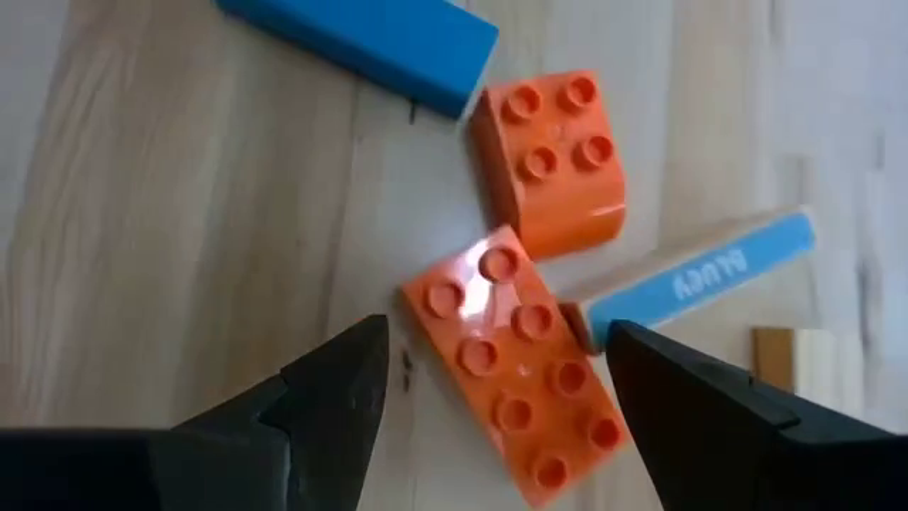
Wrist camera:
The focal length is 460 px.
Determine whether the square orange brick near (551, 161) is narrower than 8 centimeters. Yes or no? yes
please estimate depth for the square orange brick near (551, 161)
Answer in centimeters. 11.6
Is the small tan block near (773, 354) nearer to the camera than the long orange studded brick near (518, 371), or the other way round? long orange studded brick
